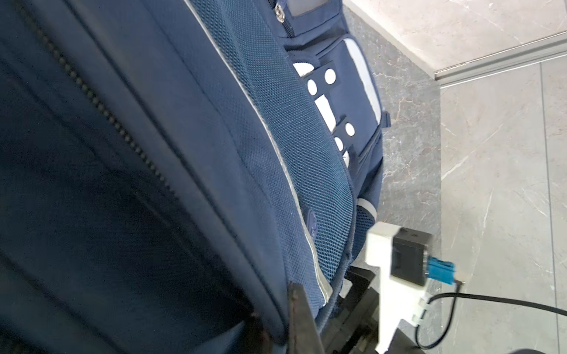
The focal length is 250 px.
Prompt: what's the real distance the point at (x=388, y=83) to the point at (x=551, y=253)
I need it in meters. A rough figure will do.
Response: 0.46 m

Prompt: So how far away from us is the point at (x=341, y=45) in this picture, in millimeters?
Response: 277 mm

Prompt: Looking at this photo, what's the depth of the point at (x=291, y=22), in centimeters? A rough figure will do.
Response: 26 cm

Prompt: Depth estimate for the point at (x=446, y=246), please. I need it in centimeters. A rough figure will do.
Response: 64 cm

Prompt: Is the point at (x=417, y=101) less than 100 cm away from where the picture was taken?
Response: Yes

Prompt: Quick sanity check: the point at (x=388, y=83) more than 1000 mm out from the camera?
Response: No

